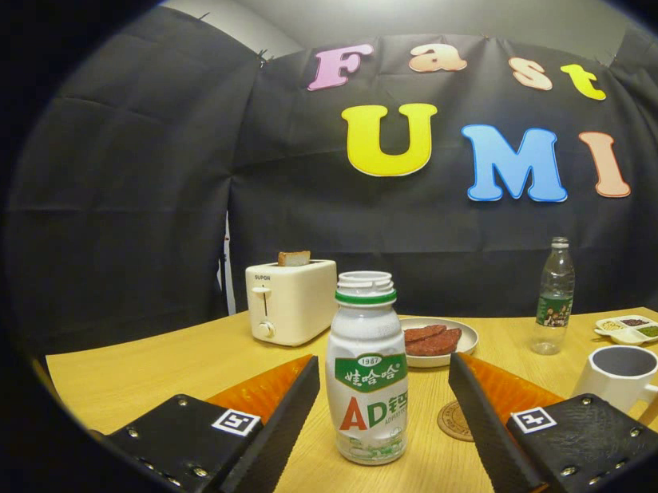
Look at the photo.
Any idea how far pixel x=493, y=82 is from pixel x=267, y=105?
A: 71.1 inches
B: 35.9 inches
B
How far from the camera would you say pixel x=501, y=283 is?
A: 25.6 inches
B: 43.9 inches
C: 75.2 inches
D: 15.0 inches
A
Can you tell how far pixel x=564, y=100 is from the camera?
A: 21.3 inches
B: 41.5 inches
A
